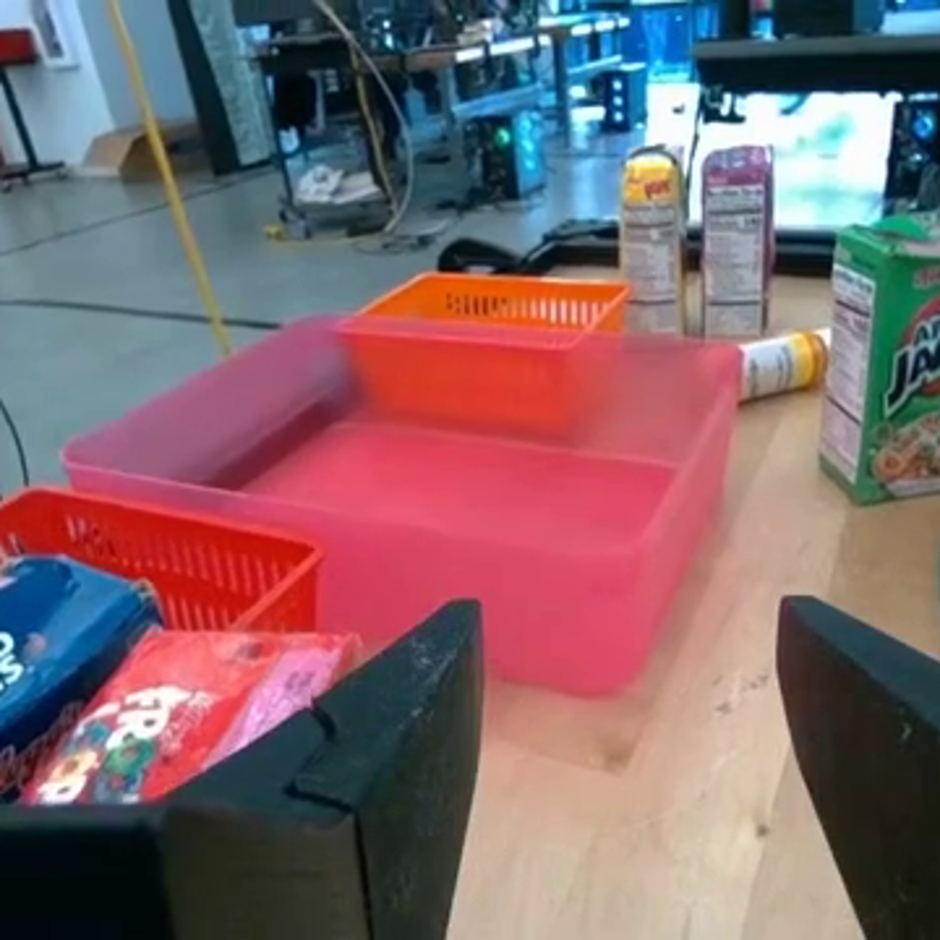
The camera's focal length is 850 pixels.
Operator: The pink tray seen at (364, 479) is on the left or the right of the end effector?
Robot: left
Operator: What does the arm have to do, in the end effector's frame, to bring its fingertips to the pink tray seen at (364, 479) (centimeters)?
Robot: 10.7 to the left / 9.6 down / 32.0 forward
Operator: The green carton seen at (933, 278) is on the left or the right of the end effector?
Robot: right
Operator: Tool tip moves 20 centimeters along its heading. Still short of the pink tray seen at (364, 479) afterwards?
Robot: Yes
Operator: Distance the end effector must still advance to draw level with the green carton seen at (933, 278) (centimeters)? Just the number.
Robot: 24.9
